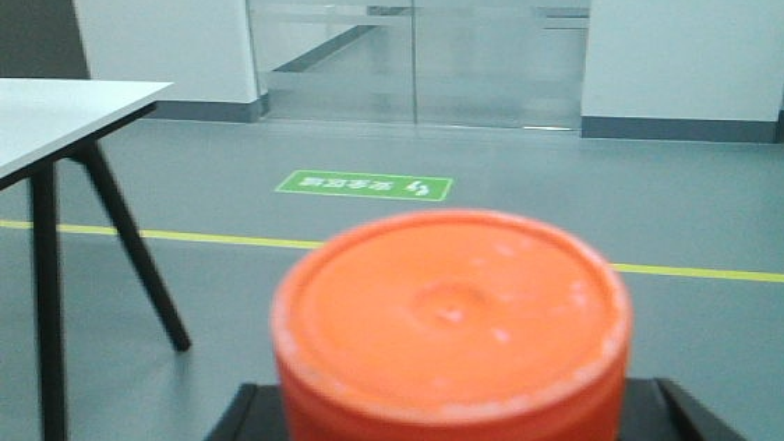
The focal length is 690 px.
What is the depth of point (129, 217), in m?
1.586
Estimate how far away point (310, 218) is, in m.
2.655
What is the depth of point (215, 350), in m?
1.866
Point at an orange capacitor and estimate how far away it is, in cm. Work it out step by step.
Pixel: (449, 390)
Edges: (283, 404), (621, 404)
Apparent span = 621 − 283 = 338 px
Physical span ≈ 4.0 cm
Distance = focal length × physical span ÷ apparent span = 690 × 4.0 ÷ 338 = 8.2 cm
